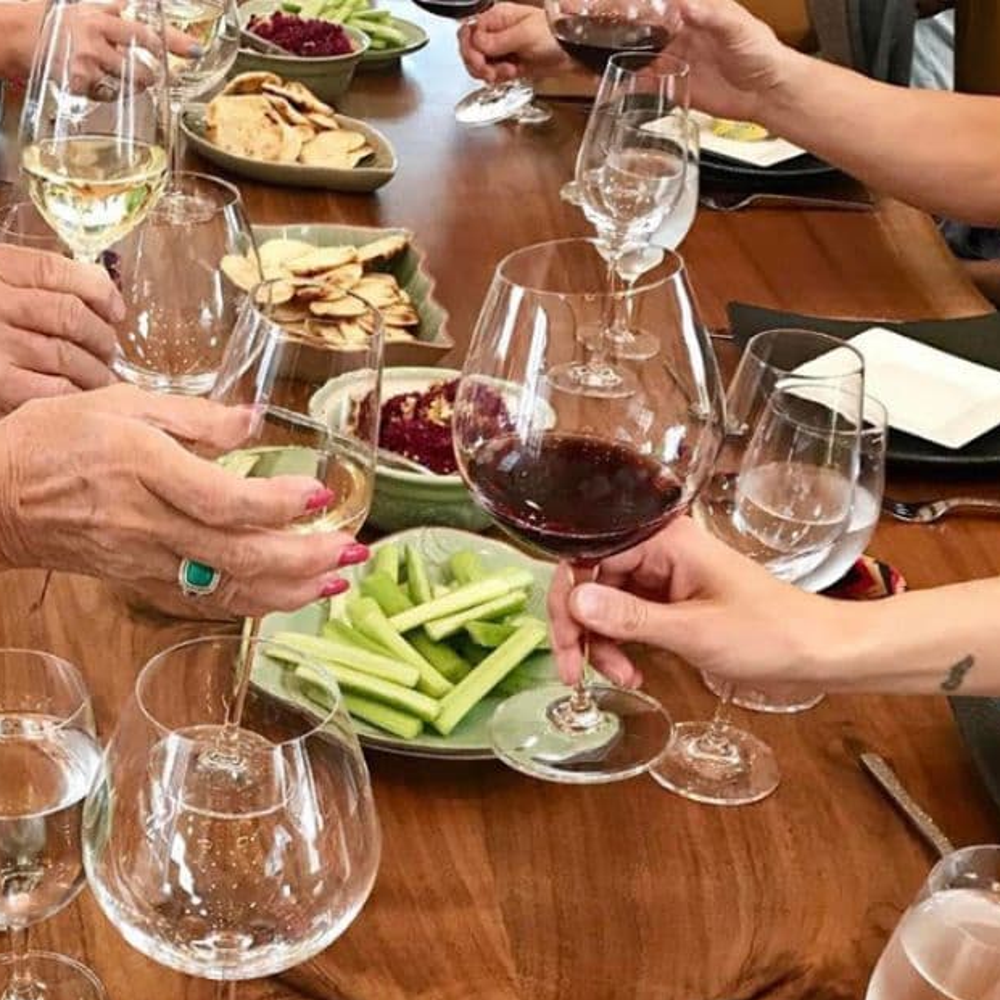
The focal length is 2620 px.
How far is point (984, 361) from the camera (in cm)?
150.8
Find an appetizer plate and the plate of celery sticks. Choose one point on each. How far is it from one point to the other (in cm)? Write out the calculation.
Appetizer plate: pixel (433, 556), depth ≈ 126.5 cm
Plate of celery sticks: pixel (422, 640), depth ≈ 120.8 cm
Gap across the image ≈ 3.9 cm
Depth gap = 126.5 - 120.8 = 5.7 cm
Distance = √(gap across the image² + depth gap²) = √(3.9² + 5.7²) = 6.9 cm
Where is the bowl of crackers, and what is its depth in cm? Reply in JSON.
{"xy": [287, 137], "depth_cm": 173.2}
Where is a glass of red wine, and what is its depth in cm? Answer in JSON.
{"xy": [583, 471], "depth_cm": 112.2}
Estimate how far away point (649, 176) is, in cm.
150.7
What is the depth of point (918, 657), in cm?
117.8
